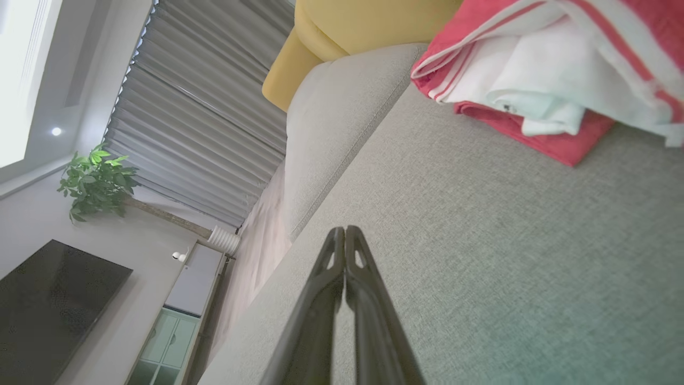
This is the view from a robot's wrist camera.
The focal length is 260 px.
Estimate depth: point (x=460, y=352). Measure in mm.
about 136 mm
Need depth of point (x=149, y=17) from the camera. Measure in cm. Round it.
about 271 cm
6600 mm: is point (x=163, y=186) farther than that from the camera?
no
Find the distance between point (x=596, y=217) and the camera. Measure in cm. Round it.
about 12 cm
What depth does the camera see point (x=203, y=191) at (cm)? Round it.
about 368 cm
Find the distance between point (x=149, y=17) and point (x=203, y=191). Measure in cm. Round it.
about 204 cm
